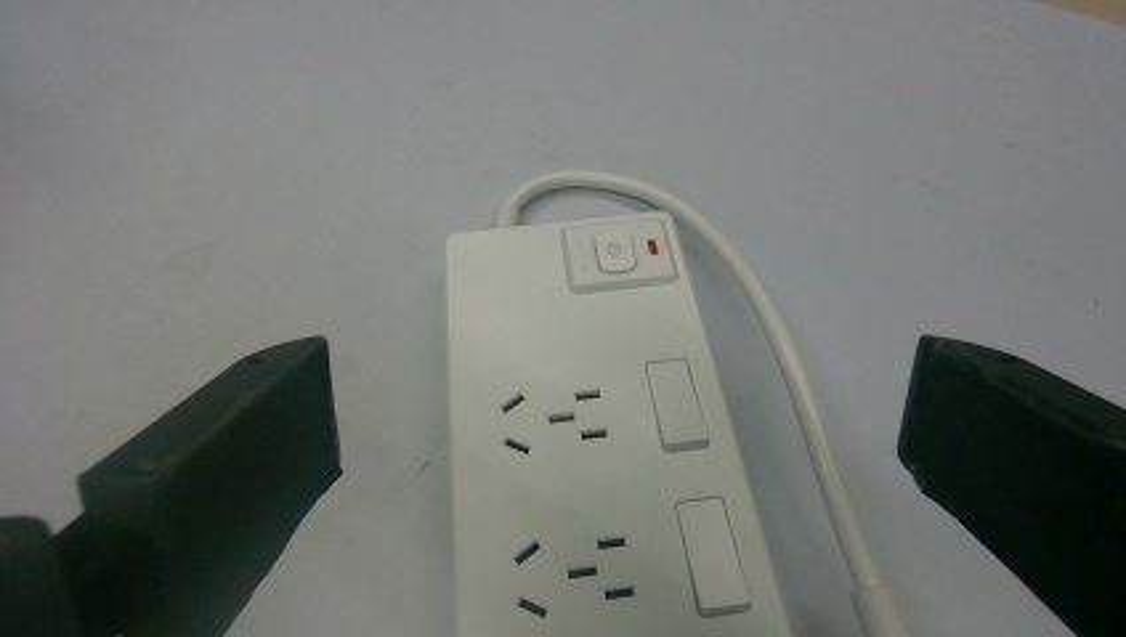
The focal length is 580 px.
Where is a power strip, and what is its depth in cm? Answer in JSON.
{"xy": [612, 548], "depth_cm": 15.8}
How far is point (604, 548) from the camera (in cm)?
15.8
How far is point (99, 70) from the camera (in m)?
0.30
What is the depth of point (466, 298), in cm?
19.9
